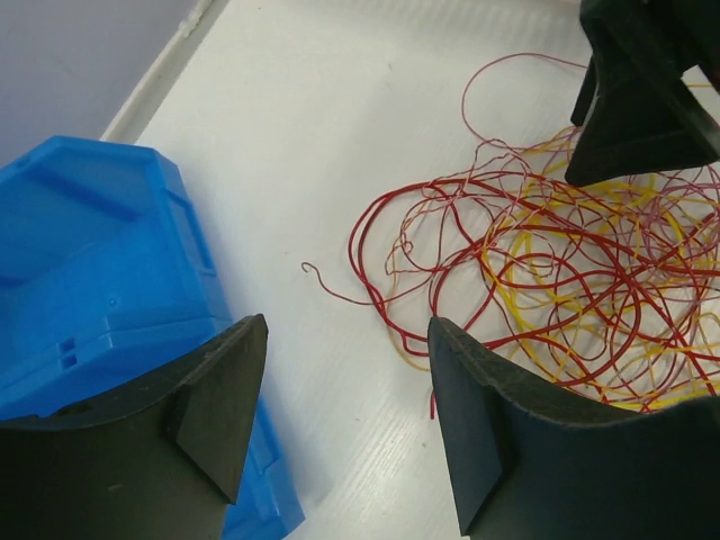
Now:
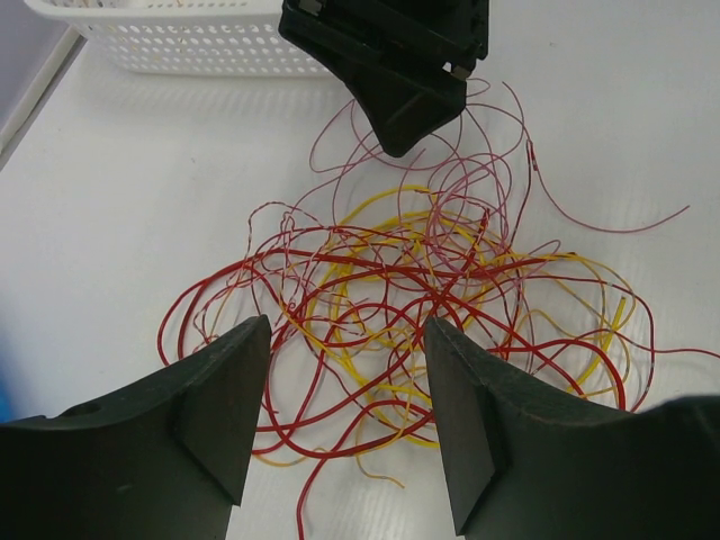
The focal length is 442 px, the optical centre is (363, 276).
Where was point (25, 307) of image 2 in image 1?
[222, 179]
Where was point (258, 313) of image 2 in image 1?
[436, 234]
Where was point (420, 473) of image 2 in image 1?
hidden
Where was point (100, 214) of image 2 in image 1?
[294, 104]
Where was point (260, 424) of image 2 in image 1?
[425, 332]
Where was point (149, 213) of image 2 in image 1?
[341, 113]
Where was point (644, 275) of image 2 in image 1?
out of view
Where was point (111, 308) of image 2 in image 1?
[300, 198]
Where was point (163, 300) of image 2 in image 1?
[348, 202]
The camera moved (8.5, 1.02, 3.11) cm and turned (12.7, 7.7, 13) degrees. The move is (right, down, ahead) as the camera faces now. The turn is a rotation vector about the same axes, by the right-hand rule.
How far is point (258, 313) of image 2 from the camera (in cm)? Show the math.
Same point in image 1: (436, 234)
Lens distortion: small
With the camera's turn undone = (436, 234) rotated by (-12.7, -7.7, -13) degrees = (376, 323)
Disparity in x = 376 − 258 = 118 px
Pixels from centre = 376 − 363 = 13 px
Depth = (focal length × move right − pixels from centre × move ahead) ÷ disparity = (442 × 8.5 − 13 × 3.11) ÷ 118 = (3757 − 40.43) ÷ 118 = 3716.57 ÷ 118 = 31.5 cm
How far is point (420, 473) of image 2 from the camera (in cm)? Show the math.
Same point in image 1: hidden, so can't triangulate
Depth ≈ 25.6 cm
